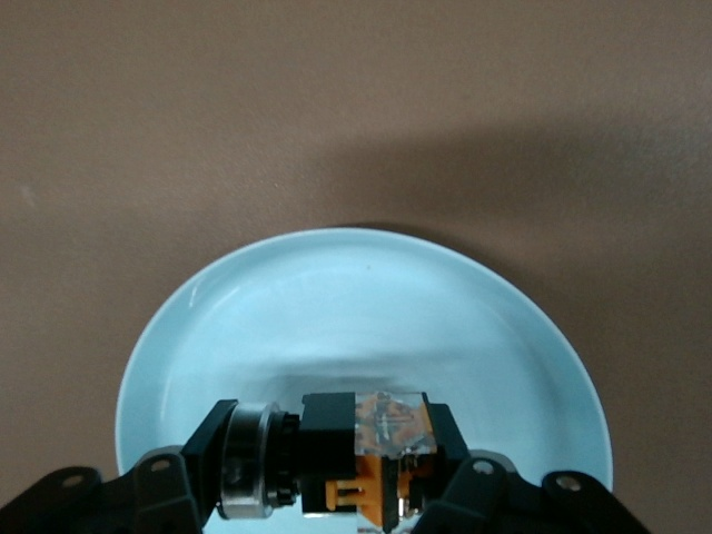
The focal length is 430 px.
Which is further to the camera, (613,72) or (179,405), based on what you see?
(179,405)

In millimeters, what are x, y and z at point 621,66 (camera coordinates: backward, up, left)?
(-140, 68, -86)

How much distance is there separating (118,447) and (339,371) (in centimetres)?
9.3

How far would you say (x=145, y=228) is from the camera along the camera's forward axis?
173 mm

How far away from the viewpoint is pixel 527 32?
142mm

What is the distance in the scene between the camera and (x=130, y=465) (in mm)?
172

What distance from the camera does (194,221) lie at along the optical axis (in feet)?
0.556

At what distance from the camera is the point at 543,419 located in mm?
158

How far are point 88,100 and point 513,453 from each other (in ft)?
0.694

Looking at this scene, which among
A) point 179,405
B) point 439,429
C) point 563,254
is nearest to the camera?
point 439,429

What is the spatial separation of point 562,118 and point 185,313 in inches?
5.97

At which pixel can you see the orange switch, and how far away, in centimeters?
(373, 461), 11.9 centimeters

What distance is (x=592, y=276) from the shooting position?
0.154 m

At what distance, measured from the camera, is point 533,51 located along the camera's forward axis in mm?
143

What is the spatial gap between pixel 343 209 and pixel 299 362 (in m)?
0.061

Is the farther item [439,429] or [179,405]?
[179,405]

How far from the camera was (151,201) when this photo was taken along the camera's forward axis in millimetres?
170

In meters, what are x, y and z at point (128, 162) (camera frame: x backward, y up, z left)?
(-0.168, 0.043, 0.091)
